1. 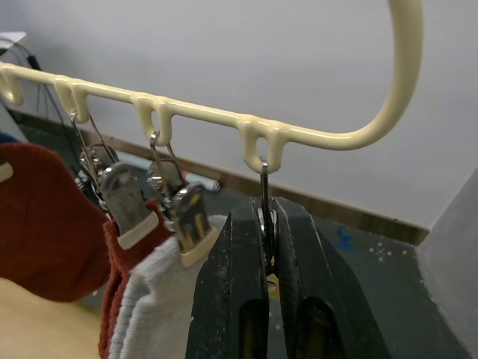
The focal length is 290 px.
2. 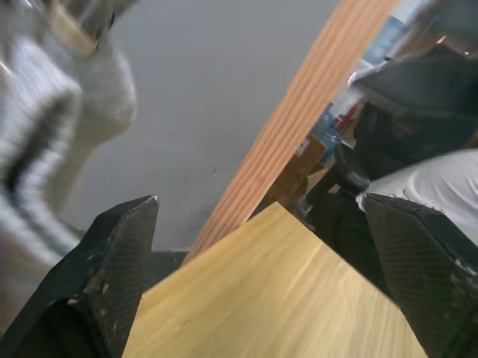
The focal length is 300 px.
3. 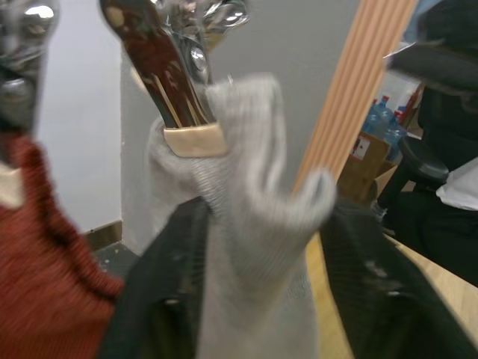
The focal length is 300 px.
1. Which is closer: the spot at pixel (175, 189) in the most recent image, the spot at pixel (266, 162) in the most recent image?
the spot at pixel (266, 162) in the most recent image
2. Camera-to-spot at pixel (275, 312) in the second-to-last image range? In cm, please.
28.6 centimetres
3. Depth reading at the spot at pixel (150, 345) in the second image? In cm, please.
20.8 centimetres
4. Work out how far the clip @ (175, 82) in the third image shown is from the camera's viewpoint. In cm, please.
9.5 centimetres
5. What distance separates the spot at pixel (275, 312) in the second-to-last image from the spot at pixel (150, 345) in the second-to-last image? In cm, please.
12.7 centimetres
